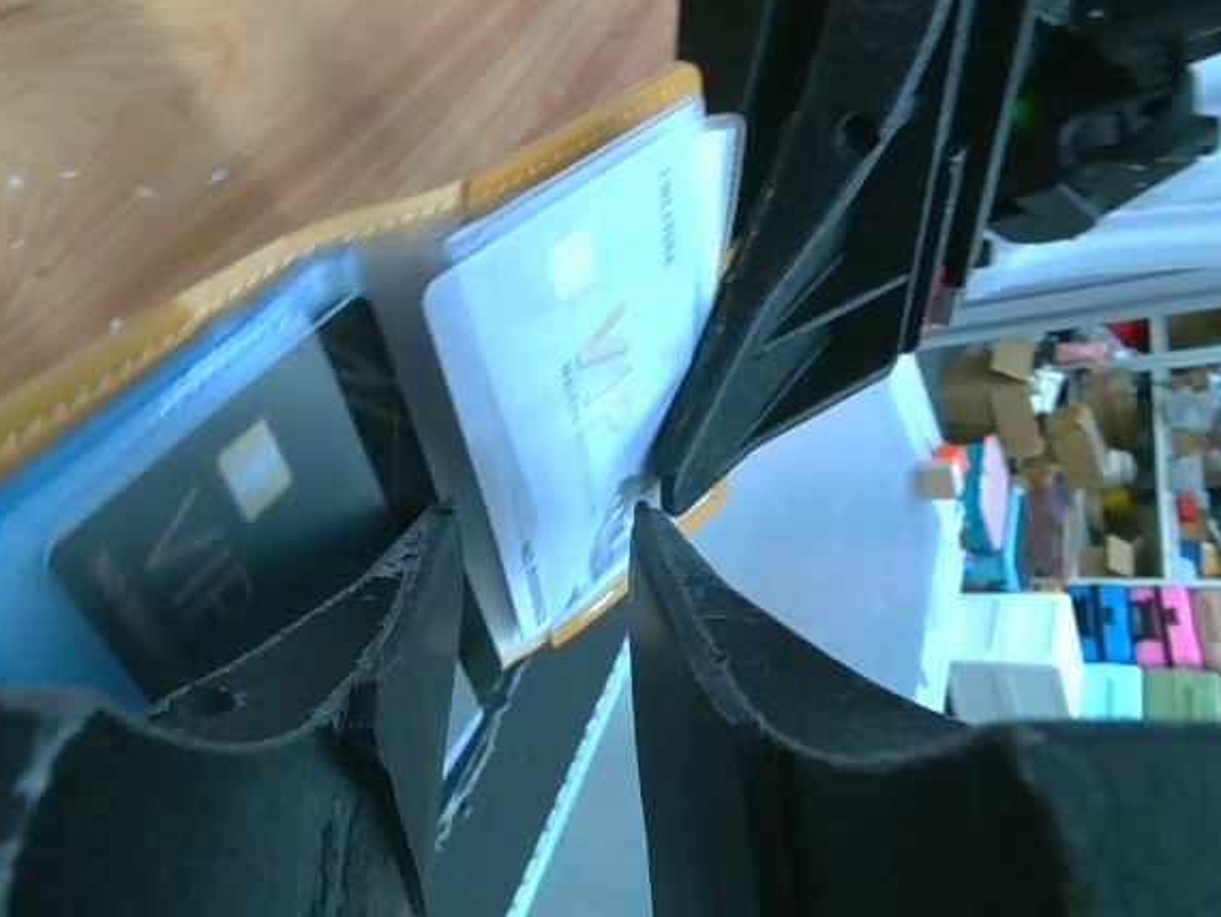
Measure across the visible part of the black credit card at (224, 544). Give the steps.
True size ~ 5.4 cm
Edge pixels: (105, 643), (402, 397)
Apparent size = sqrt((402 - 105)**2 + (643 - 397)**2) = 386 px
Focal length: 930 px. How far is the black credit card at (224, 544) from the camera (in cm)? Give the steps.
Depth = focal length * true size / apparent size = 930 * 5.4 / 386 = 13.0 cm
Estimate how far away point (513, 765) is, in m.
0.356
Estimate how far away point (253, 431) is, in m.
0.122
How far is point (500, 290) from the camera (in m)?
0.140
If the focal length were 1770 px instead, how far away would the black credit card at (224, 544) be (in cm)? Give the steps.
Depth = focal length * true size / apparent size = 1770 * 5.4 / 386 = 24.8 cm
